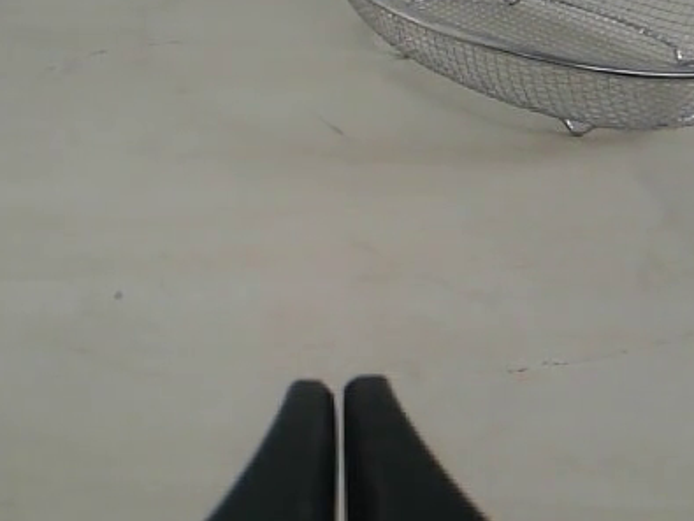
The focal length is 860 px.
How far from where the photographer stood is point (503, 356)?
14.03 inches

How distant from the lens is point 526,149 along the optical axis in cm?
47.5

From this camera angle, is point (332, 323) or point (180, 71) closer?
point (332, 323)

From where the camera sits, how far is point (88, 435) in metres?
0.33

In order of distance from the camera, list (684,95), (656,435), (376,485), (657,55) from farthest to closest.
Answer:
(657,55) → (684,95) → (656,435) → (376,485)

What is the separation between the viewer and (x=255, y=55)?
0.57 meters

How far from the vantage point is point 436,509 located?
8.4cm

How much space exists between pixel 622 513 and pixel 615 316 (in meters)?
0.10

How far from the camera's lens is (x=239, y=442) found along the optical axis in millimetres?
327

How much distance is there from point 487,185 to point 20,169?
253 mm

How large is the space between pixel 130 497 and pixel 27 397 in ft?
0.23

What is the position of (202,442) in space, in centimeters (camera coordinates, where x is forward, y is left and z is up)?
(32.7, 5.4, -6.8)

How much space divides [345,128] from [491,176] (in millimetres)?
92

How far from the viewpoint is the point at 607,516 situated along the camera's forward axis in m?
0.30

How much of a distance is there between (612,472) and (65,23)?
0.49 meters

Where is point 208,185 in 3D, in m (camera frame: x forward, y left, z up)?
(0.456, 0.073, 0.040)

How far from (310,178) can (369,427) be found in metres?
0.36

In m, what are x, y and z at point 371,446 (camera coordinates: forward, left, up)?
(0.096, -0.003, -0.020)

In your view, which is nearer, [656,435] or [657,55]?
[656,435]

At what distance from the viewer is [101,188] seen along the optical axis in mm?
455

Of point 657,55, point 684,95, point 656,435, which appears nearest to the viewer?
point 656,435

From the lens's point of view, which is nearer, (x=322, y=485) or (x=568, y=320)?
(x=322, y=485)

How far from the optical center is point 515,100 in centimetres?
47.2
